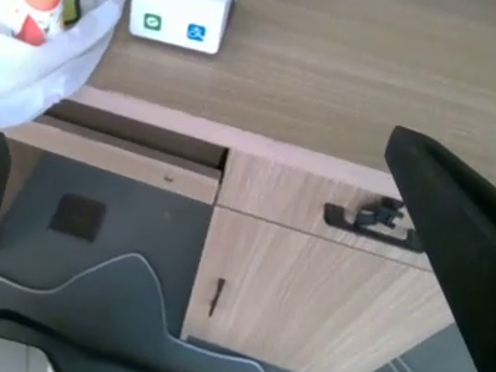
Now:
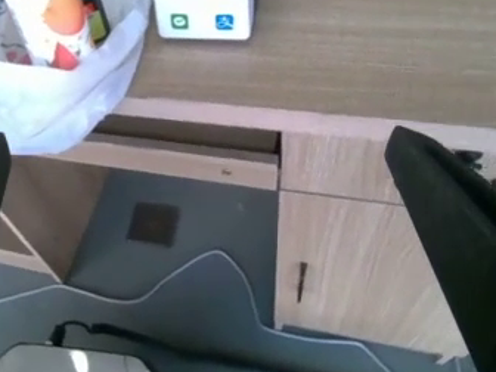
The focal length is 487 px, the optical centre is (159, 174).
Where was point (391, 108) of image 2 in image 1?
[336, 147]
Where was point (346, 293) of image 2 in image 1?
[255, 313]
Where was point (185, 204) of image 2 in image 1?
[113, 203]
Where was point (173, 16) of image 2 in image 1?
[147, 16]
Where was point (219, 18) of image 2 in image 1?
[191, 27]
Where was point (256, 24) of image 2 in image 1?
[224, 41]
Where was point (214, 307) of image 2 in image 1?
[125, 309]
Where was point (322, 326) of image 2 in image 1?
[226, 343]
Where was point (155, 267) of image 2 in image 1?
[73, 261]
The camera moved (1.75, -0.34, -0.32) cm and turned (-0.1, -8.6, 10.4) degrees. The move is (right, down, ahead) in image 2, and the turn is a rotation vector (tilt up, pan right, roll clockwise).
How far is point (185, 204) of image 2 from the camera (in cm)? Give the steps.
In image 1: (113, 203)
Lens distortion: small
Without the rotation = (113, 203) rotated by (0.1, 8.6, -10.4) degrees = (192, 203)
Shift in x = 192 - 185 = 7 px, too small to triangulate
Estimated depth ≈ 121.5 cm
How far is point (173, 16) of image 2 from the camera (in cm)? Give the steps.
In image 1: (147, 16)
Lens distortion: small
Without the rotation = (147, 16) rotated by (0.1, 8.6, -10.4) degrees = (191, 13)
Shift in x = 191 - 173 = 18 px
Pixels from centre = 191 - 159 = 32 px
Depth = (focal length × move right - pixels from centre × move ahead) / shift = (487 × 1.75 - 32 × (-0.32)) / 18 = (852.25 - (-10.24)) / 18 = 862.49 / 18 = 47.9 cm
